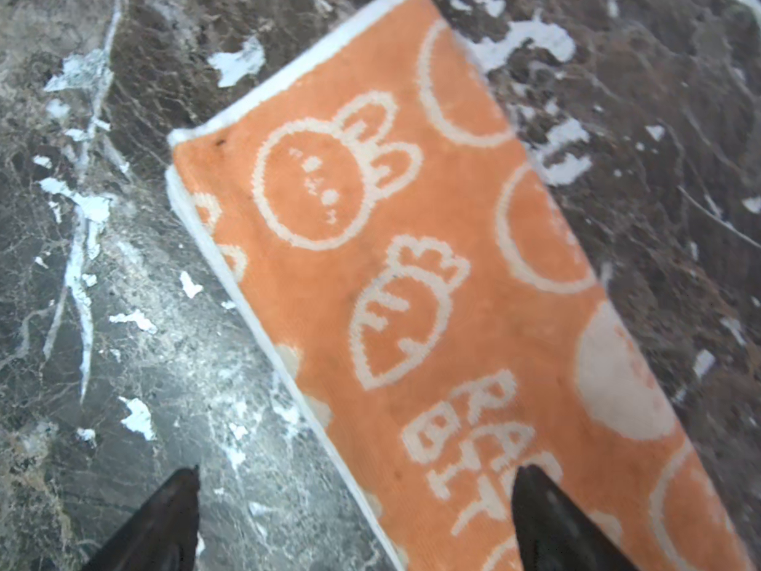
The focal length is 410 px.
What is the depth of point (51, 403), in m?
0.17
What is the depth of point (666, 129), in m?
0.18
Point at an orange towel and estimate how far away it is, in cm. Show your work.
Position in the image: (371, 216)
Opposite edges: (334, 457), (602, 289)
Apparent span = √((602 − 334)² + (457 − 289)²) = 316 px
True span ≈ 11.8 cm
Distance from the camera = focal length × true span / apparent span = 410 × 11.8 / 316 = 15.3 cm
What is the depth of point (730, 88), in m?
0.18
